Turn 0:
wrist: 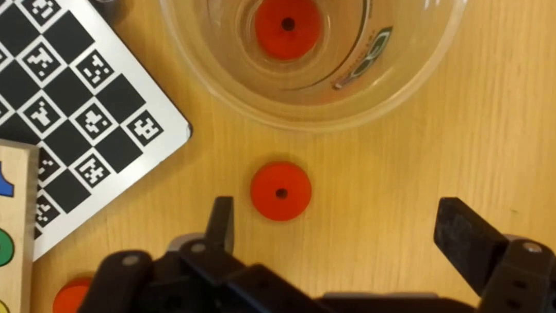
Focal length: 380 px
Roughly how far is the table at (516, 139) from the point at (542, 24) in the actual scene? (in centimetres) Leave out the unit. 7.0
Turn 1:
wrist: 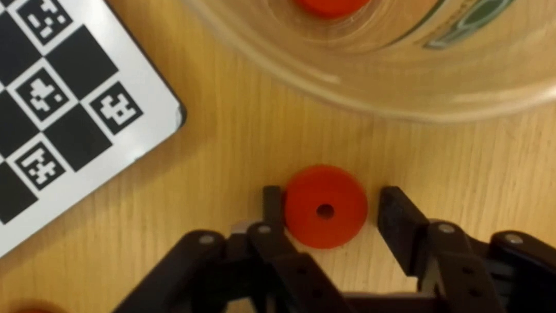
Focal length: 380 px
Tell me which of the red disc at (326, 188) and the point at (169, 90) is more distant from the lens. red disc at (326, 188)
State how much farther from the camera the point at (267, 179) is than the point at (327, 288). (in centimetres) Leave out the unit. 7.7
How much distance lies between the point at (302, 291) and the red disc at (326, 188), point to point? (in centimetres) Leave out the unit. 7.5
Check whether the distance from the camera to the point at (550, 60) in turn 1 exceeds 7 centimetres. yes
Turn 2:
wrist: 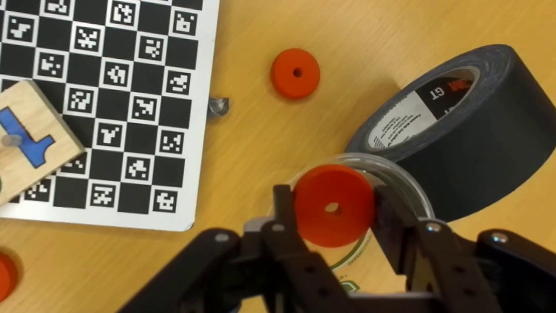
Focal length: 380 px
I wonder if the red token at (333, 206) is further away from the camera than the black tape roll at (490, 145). no
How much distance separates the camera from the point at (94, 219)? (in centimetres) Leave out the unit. 24.3
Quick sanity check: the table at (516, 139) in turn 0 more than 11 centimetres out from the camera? yes
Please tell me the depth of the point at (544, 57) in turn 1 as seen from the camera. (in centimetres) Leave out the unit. 16.3
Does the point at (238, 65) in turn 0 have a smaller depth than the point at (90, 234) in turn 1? no
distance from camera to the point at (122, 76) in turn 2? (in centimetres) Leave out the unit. 24.5
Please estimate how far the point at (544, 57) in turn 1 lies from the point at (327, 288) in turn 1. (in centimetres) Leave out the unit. 14.4
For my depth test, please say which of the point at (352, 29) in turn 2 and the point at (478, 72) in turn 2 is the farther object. point at (352, 29) in turn 2
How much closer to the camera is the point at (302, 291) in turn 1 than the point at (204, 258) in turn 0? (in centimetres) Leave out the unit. 2.0
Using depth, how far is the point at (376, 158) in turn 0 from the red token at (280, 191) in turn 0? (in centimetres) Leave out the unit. 6.4
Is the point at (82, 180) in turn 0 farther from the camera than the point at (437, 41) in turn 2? no
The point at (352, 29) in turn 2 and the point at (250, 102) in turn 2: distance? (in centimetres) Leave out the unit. 10.1
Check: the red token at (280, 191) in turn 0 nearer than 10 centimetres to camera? no
